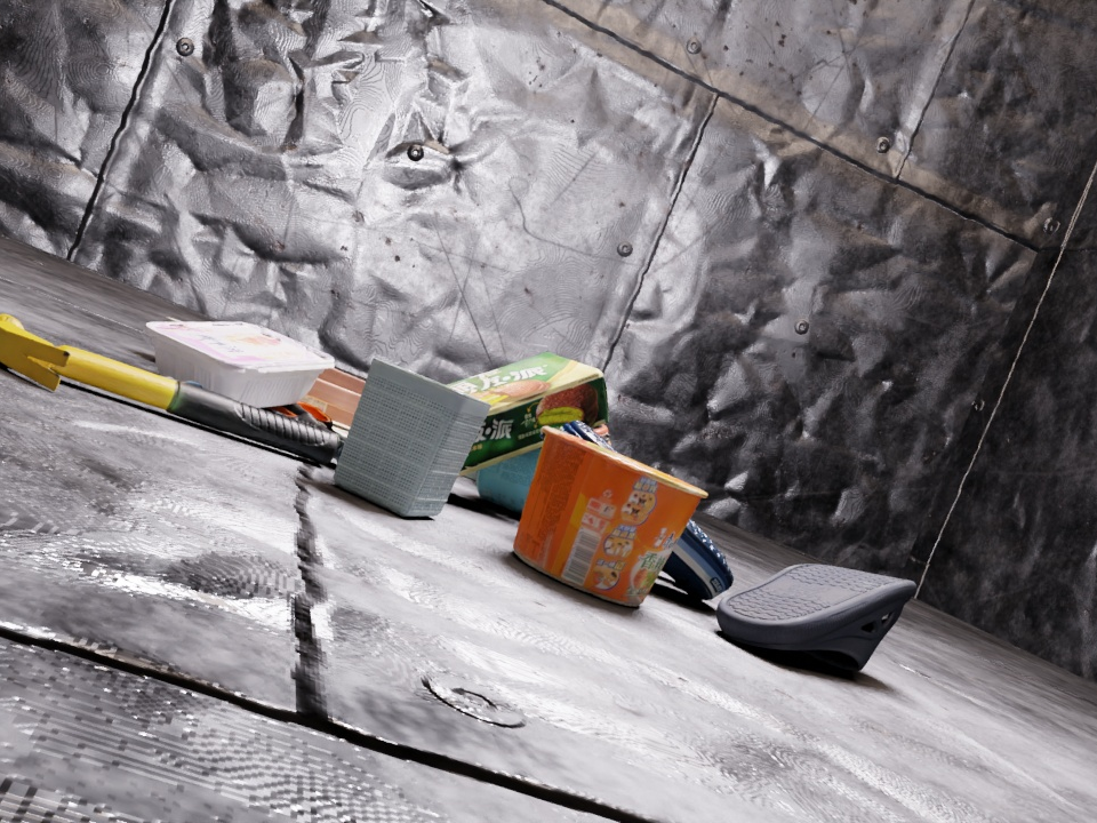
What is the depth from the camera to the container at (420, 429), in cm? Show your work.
Edges: (432, 379), (381, 507)
Real size across the view ~ 11.7 cm
Size in pixels = sqrt((432 - 381)**2 + (507 - 379)**2) = 138 px
Focal length ~ 1050 px
Depth = focal length * real size / size in pixels = 1050 * 11.7 / 138 = 89.0 cm
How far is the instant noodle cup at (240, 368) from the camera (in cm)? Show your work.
Edges: (146, 327), (312, 386)
Real size across the view ~ 18.6 cm
Size in pixels = sqrt((312 - 146)**2 + (386 - 327)**2) = 176 px
Depth = focal length * real size / size in pixels = 1050 * 18.6 / 176 = 111.0 cm
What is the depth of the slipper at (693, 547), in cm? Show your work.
Edges: (567, 422), (721, 594)
Real size across the view ~ 22.7 cm
Size in pixels = sqrt((721 - 567)**2 + (594 - 422)**2) = 231 px
Depth = focal length * real size / size in pixels = 1050 * 22.7 / 231 = 103.2 cm
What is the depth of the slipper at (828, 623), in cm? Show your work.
Edges: (722, 597), (890, 631)
Real size across the view ~ 16.1 cm
Size in pixels = sqrt((890 - 722)**2 + (631 - 597)**2) = 171 px
Depth = focal length * real size / size in pixels = 1050 * 16.1 / 171 = 98.9 cm
